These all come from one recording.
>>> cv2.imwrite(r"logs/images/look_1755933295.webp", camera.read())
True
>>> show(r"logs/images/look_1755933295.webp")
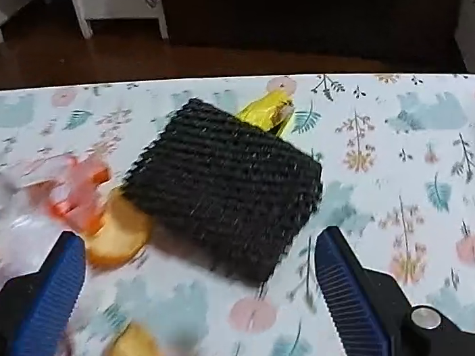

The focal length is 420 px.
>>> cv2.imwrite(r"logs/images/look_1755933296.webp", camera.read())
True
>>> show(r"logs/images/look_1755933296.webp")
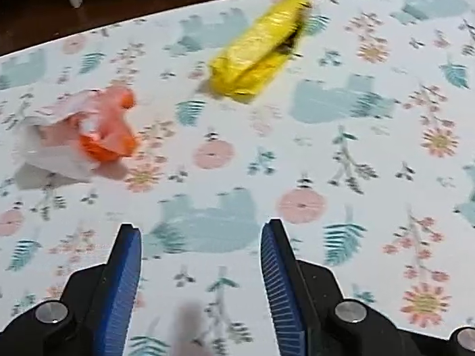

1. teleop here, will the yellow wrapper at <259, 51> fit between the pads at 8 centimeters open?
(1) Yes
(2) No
1
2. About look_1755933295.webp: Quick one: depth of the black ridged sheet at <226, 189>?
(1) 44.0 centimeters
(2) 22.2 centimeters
2
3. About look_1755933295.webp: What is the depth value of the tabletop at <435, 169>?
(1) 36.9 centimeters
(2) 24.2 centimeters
2
